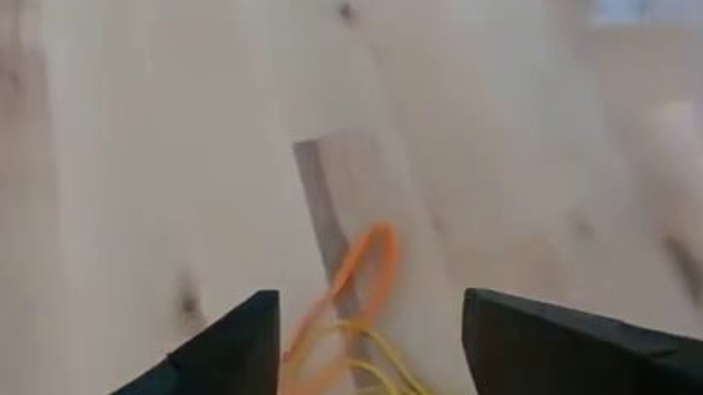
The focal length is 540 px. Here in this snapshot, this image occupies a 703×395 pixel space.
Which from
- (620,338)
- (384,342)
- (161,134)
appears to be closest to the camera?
(620,338)

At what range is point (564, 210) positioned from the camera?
0.216m

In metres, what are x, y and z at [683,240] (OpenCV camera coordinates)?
(0.129, 0.017, 0.216)

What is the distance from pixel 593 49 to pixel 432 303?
0.454 ft

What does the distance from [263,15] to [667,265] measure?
191mm

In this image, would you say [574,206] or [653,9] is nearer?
[574,206]

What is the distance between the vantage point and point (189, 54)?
225mm

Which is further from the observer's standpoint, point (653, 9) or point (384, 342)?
point (653, 9)

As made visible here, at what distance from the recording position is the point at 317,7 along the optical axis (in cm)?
24.0

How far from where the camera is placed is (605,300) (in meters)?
0.204

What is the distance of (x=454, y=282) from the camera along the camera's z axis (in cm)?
20.0

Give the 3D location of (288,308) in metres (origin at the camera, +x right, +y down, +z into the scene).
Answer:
(-0.023, 0.040, 0.190)

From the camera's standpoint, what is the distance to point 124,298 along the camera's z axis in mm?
185

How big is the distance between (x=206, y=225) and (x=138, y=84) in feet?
0.223

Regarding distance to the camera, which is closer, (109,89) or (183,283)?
(183,283)

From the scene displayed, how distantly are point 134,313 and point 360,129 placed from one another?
0.363 ft

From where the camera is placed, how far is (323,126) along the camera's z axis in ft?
0.716

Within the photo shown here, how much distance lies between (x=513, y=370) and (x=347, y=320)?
104mm

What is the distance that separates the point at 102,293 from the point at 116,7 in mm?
125

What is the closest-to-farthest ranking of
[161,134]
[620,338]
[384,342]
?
1. [620,338]
2. [384,342]
3. [161,134]

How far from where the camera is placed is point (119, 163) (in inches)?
8.02

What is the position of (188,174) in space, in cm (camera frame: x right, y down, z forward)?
(-6.3, -0.9, 20.5)

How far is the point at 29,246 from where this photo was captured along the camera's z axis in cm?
18.8
